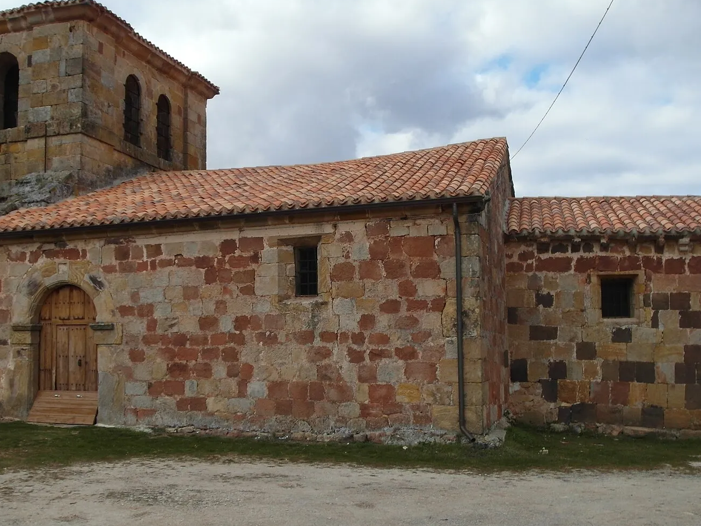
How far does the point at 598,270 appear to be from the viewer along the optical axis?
12.2 meters

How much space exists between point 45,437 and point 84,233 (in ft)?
10.7

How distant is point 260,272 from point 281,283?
1.18 ft

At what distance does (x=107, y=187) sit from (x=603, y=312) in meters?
9.93

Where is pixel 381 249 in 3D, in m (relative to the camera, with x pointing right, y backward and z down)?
(0.44, -10.59, -0.19)

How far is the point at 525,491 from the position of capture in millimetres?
7583

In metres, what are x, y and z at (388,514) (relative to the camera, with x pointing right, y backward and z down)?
(0.33, -6.48, 2.16)

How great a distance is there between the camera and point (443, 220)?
1033cm

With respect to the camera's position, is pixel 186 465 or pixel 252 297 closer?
pixel 186 465

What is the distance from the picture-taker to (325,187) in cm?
1184

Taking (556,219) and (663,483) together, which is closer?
(663,483)

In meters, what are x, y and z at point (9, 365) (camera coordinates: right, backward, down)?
(-5.66, -12.34, 1.71)

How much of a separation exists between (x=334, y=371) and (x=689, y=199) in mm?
7486

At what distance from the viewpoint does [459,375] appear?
10.1m

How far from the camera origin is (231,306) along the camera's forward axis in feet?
36.9

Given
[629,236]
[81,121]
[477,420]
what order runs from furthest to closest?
[81,121], [629,236], [477,420]

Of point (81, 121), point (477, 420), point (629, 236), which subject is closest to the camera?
point (477, 420)

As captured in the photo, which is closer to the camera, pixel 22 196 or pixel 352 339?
pixel 352 339

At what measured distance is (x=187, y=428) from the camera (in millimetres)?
11324

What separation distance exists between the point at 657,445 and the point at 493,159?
496 cm

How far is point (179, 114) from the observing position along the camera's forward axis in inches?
746

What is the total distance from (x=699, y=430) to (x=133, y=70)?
13401mm

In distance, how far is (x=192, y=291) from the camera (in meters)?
11.5
